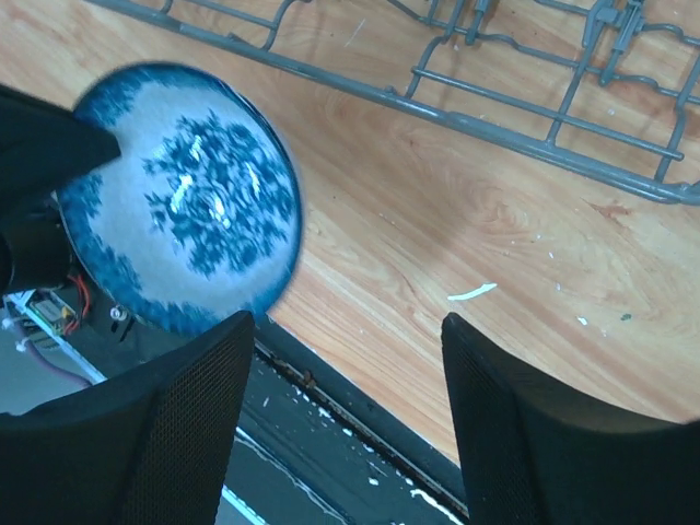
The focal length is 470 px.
Q: Please report the distance between the lens and pixel [71, 48]. (in meters) Number only.
A: 0.406
Q: How much further from the lens than pixel [511, 386] is pixel [398, 312]? (in meters) Number only.
A: 0.252
Q: In this picture, how far from the camera is pixel [259, 378]? (in meters) Number only.
A: 0.385
Q: i need the depth for pixel [287, 333]
(in meters) Number only.
A: 0.374
Q: Could you tell me how far apart pixel [590, 385] and pixel [259, 378] really are? (in meters) Number only.
A: 0.245
